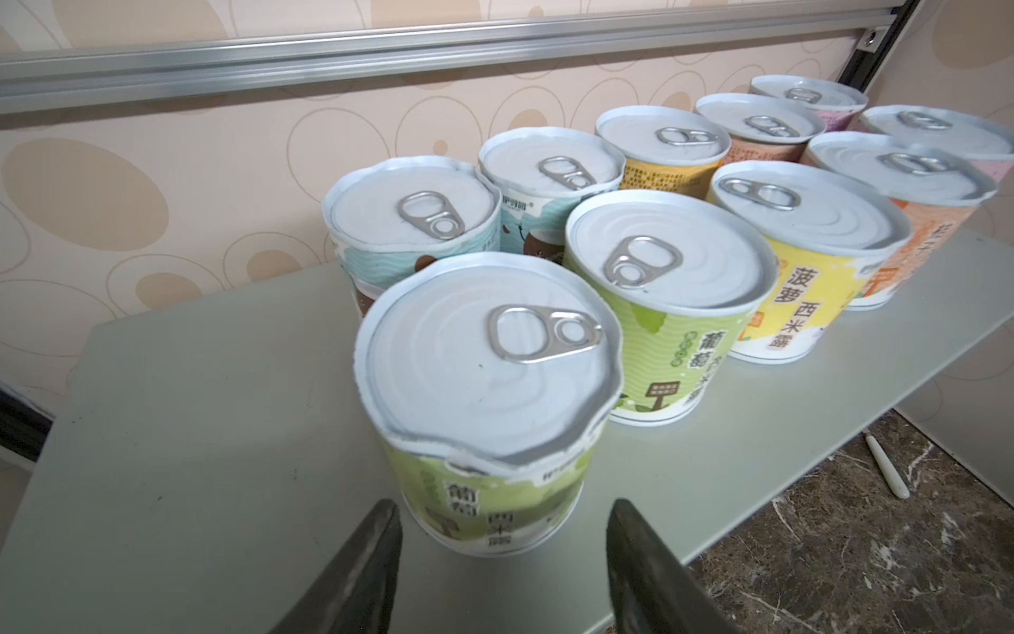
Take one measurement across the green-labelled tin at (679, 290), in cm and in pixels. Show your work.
Physical size ≈ 8.0 cm
Edges: (648, 190), (708, 383)
Size in the image = sqrt((708 - 648)^2 + (383 - 190)^2) = 202 px
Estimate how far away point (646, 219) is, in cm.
14.6
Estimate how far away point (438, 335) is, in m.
0.10
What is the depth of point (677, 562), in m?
0.07
